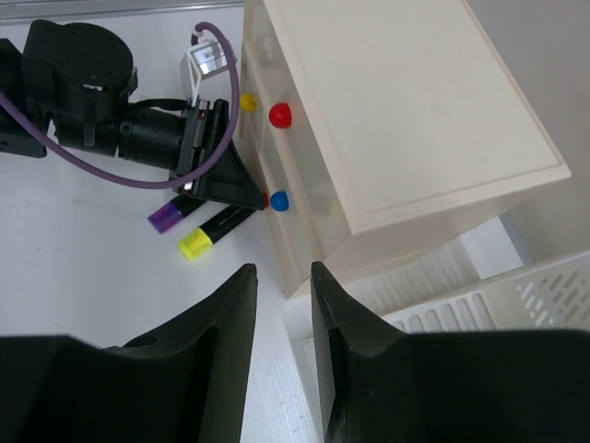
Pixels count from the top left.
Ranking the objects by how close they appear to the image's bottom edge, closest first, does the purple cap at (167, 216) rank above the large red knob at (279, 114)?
yes

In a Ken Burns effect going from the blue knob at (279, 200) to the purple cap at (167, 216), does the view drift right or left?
left

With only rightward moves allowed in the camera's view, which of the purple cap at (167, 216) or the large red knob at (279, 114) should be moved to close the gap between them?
the purple cap

